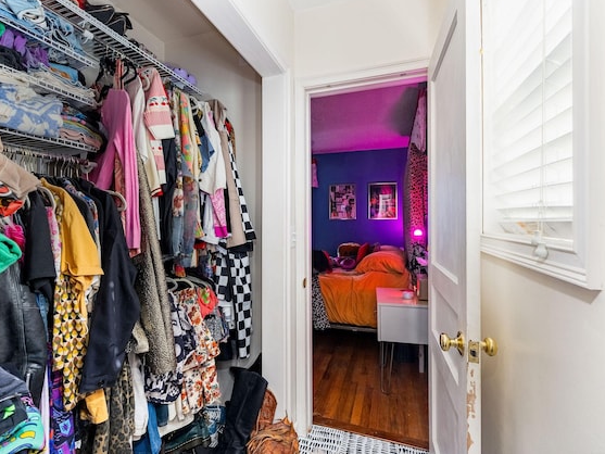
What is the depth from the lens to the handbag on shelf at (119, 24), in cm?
117.3
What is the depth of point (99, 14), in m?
1.134
